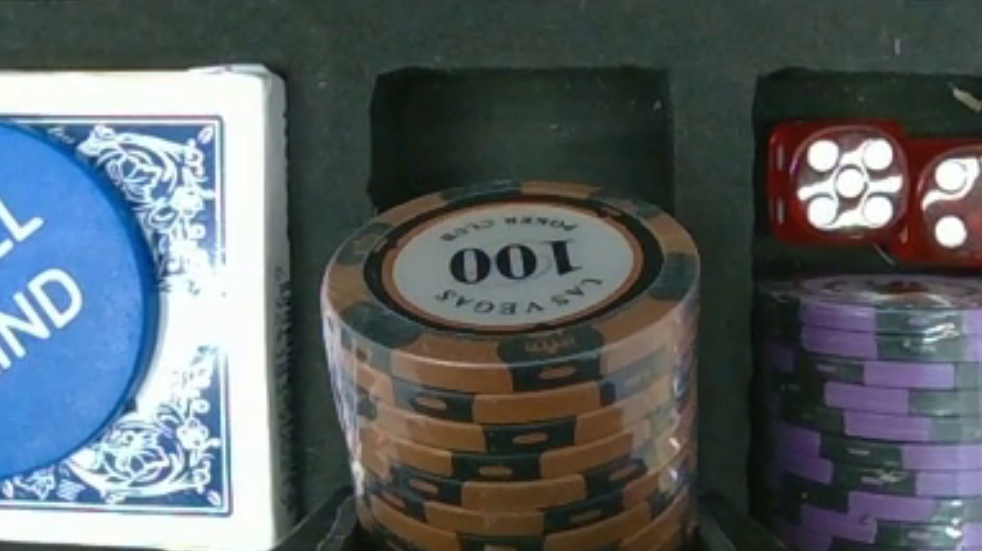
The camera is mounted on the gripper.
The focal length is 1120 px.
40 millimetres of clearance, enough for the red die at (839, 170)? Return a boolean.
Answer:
True
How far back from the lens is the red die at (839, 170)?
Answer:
155 millimetres.
